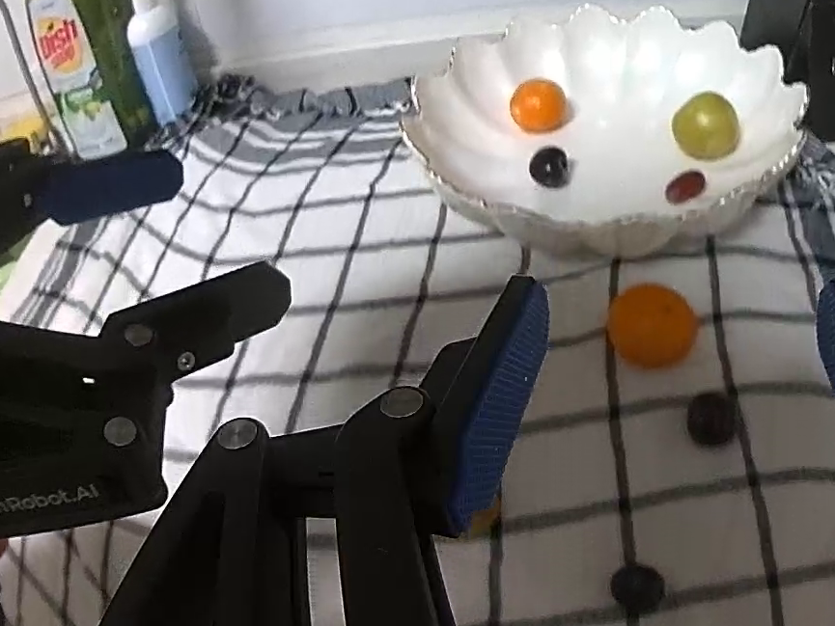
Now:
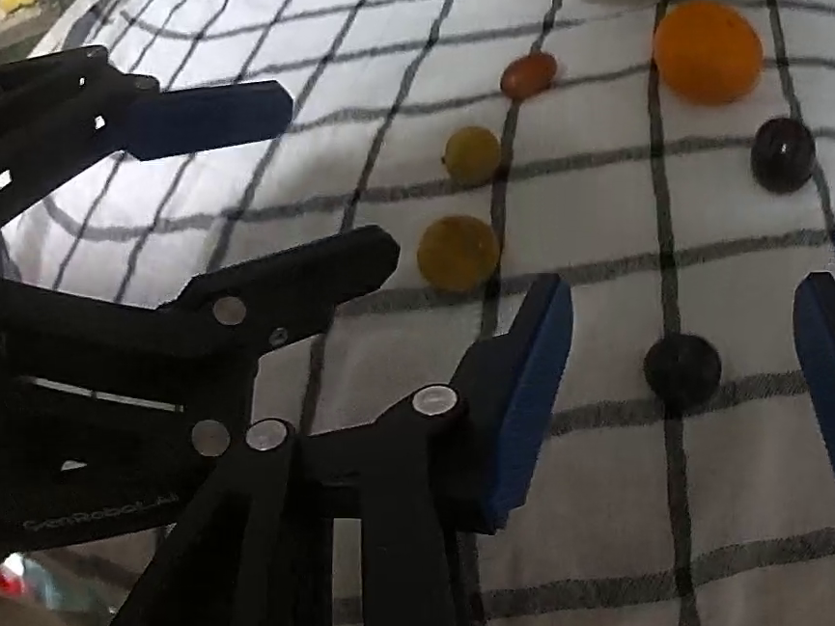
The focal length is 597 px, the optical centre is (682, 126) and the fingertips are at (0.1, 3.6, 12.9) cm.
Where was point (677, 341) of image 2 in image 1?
[632, 571]
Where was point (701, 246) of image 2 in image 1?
[650, 492]
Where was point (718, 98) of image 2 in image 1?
[662, 361]
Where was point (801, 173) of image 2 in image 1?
[727, 431]
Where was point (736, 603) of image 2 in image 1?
out of view
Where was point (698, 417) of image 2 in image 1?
[650, 616]
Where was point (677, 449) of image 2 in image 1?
out of view
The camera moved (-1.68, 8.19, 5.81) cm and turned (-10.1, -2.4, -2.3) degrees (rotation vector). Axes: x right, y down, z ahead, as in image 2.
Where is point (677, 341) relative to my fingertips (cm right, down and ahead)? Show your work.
Match in image 1: (632, 571)
Lens distortion: too large to triangulate
Depth by eye ≈ 16.5 cm
Right of the camera ≈ -0.2 cm
Down from the camera ≈ 6.2 cm
From the fingertips = (right, down, depth) - fingertips = (-0.2, 6.2, 16.5) - (0.1, 3.6, 12.9) = (-0.3, 2.6, 3.6) cm
Between the fingers? no
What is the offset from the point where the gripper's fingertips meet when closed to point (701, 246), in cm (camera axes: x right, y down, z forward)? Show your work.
Match in image 1: (650, 492)
Lens distortion: too large to triangulate
Depth by eye ≈ 20.3 cm
Right of the camera = (x - centre x) × depth / focal length = (701 - 682) × 20.3 / 597 = 0.6 cm
Down from the camera = (y - centre y) × depth / focal length = (246 - 126) × 20.3 / 597 = 4.1 cm
From the fingertips = (right, down, depth) - fingertips = (0.6, 4.1, 20.3) - (0.1, 3.6, 12.9) = (0.5, 0.5, 7.4) cm
Between the fingers? no
